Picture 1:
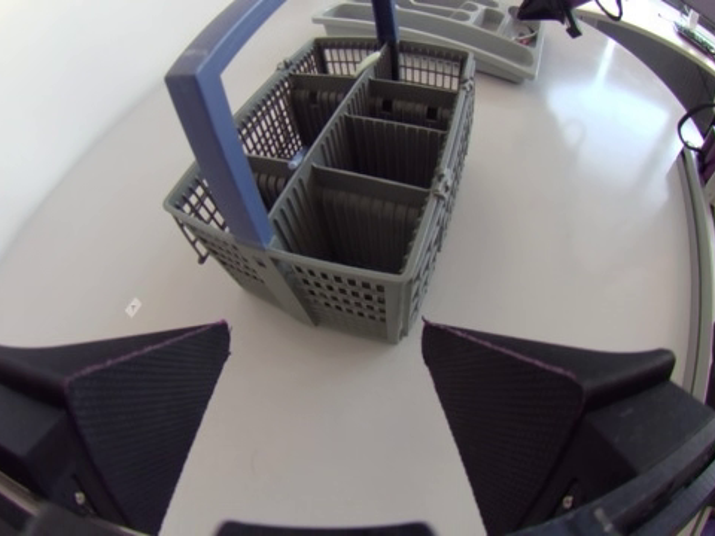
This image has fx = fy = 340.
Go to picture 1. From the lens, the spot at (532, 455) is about 5 cm away.
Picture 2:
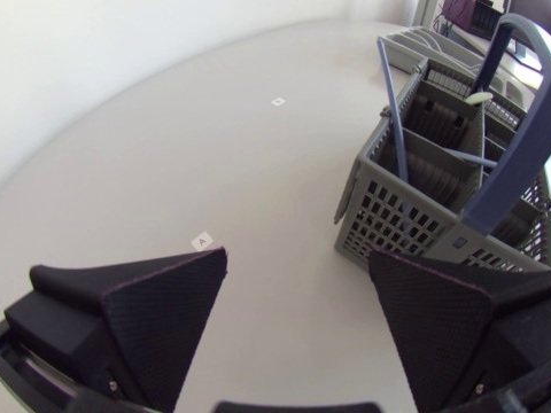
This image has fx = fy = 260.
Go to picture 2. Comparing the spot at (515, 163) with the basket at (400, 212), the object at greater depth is the basket at (400, 212).
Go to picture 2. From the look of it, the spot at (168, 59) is 44 cm from the camera.
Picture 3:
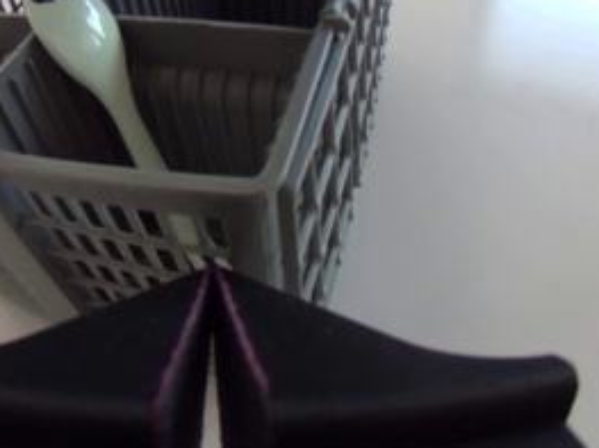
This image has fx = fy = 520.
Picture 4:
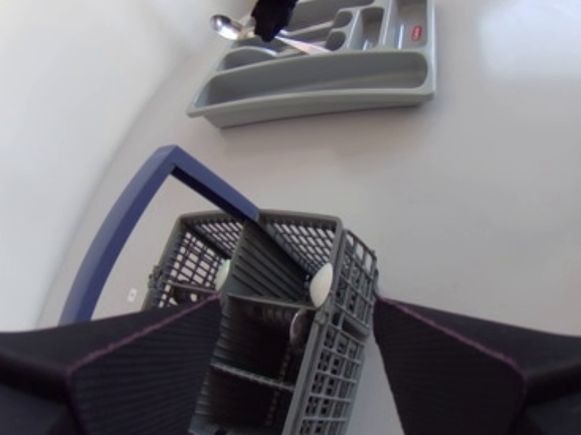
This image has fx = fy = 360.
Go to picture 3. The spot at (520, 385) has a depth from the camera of 4 cm.
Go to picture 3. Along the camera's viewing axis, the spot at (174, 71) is 16 cm out.
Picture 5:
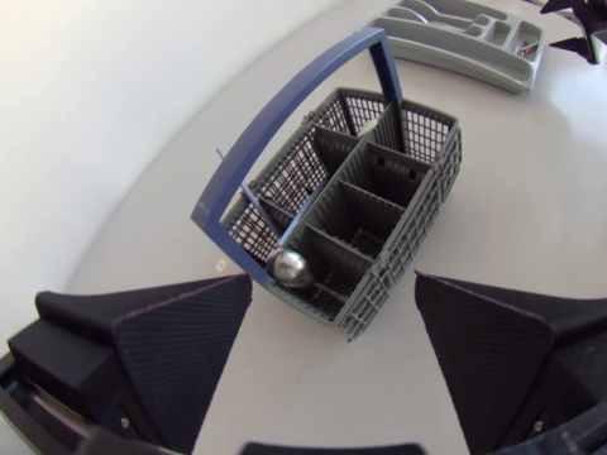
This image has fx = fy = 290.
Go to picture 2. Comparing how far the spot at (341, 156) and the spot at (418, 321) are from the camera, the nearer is the spot at (418, 321).
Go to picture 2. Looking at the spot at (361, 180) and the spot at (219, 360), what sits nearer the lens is the spot at (361, 180).
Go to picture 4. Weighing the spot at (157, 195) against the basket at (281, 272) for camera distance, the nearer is the basket at (281, 272).
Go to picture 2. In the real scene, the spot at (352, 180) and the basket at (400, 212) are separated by 3 cm, point to point.
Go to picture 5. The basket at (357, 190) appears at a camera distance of 25 cm.
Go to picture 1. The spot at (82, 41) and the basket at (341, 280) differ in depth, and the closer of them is the basket at (341, 280).
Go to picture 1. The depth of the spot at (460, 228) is 29 cm.
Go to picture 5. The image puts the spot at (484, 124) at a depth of 34 cm.
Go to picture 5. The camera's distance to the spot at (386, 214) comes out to 25 cm.
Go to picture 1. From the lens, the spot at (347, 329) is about 24 cm away.
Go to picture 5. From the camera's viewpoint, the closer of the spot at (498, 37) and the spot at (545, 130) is the spot at (545, 130).
